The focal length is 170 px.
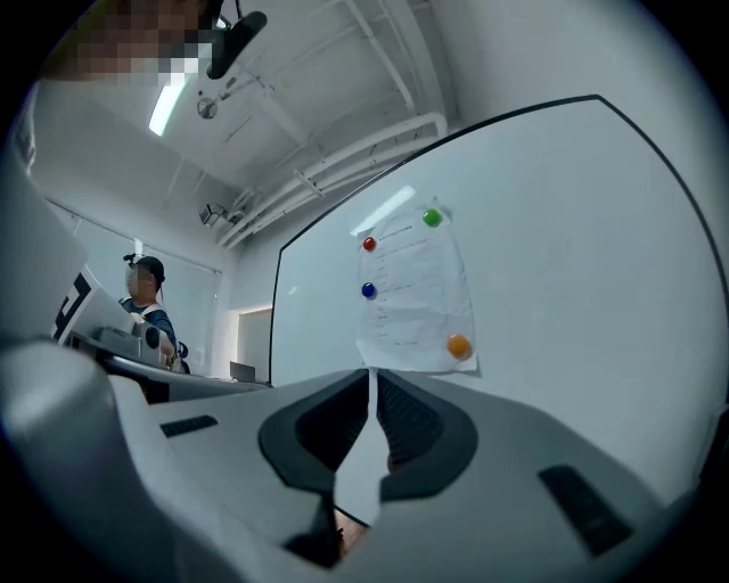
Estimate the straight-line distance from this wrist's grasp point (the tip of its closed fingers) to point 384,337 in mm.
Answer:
196

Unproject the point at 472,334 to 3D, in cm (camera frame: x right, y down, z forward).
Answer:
(14.2, 6.3, 21.0)

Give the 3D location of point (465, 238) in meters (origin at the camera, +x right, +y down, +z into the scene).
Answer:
(0.153, -0.078, 0.245)

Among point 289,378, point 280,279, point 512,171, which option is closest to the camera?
point 512,171

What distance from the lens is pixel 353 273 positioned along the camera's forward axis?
0.39 metres

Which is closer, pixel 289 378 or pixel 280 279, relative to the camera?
pixel 289 378

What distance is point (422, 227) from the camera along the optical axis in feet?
0.98

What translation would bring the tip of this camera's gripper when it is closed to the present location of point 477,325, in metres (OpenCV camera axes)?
(0.157, -0.002, 0.104)

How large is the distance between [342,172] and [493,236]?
1.65 meters

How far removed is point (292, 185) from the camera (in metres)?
1.49

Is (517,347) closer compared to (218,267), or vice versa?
(517,347)

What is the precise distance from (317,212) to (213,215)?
1.78 metres

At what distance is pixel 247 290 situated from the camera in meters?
2.19

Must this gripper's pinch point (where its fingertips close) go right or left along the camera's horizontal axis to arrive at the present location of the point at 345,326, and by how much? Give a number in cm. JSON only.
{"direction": "left", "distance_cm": 4.2}

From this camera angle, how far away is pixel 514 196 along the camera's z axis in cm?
20.2

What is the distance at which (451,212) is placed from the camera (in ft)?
0.88

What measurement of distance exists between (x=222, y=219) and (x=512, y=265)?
318.8cm

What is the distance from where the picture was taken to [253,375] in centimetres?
155.3

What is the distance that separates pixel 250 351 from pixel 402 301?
100.03 inches

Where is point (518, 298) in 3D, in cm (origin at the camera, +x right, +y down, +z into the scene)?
(19.6, 1.4, 18.2)

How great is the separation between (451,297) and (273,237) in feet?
8.22

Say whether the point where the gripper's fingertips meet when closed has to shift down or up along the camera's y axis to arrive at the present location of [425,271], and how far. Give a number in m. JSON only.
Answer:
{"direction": "up", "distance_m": 0.080}

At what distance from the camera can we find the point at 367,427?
0.27 m

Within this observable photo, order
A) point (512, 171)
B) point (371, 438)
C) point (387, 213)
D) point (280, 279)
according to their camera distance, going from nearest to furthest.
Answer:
1. point (512, 171)
2. point (371, 438)
3. point (387, 213)
4. point (280, 279)

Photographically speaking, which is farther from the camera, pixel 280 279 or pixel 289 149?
pixel 289 149

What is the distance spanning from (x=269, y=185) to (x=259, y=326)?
2.07 metres

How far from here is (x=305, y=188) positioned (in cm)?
159.8
